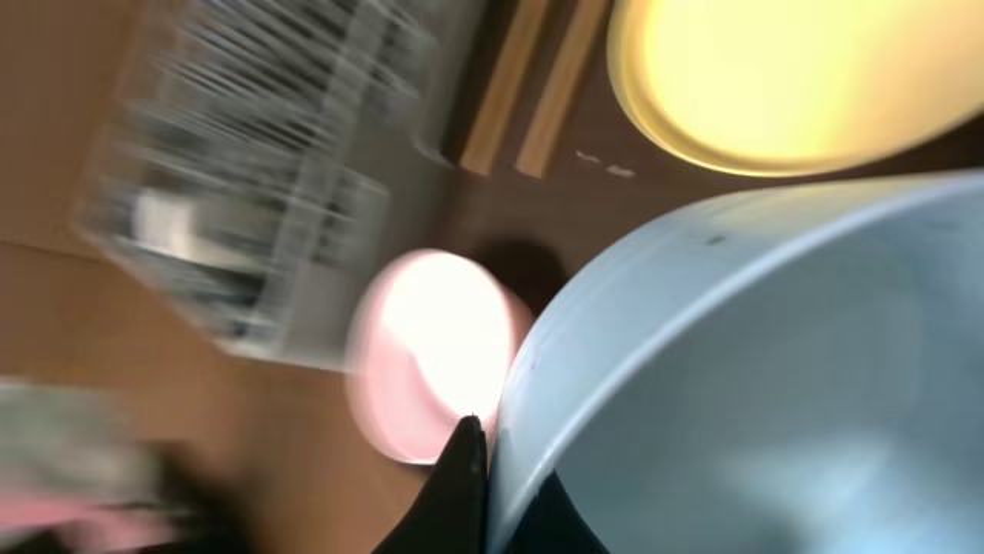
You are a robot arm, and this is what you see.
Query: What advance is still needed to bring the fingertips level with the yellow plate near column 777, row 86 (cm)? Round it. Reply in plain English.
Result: Something like 19 cm.
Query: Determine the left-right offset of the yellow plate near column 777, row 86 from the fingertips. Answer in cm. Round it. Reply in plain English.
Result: Roughly 14 cm right for the yellow plate near column 777, row 86.
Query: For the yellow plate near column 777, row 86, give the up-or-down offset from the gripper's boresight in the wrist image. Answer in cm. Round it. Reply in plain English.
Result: Around 5 cm up, I think.
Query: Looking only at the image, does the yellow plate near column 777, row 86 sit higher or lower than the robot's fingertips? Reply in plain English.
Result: In the image, the yellow plate near column 777, row 86 appears higher than the robot's fingertips.
